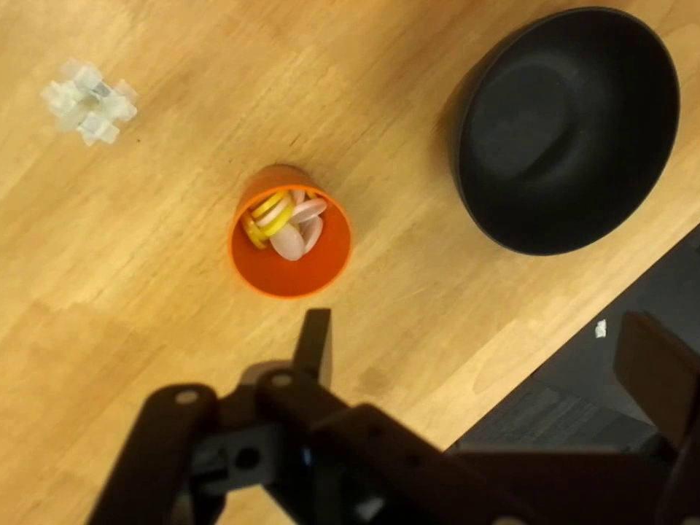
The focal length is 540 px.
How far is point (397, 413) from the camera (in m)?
0.54
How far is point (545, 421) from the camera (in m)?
1.70
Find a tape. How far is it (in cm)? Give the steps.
Pixel: (89, 102)
Opposite edges: (72, 131), (103, 79)
Apparent size = sqrt((103 - 72)**2 + (131 - 79)**2) = 61 px
True size ~ 4.0 cm
Distance from the camera = focal length * true size / apparent size = 540 * 4.0 / 61 = 35.4 cm
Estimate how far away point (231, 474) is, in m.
0.11
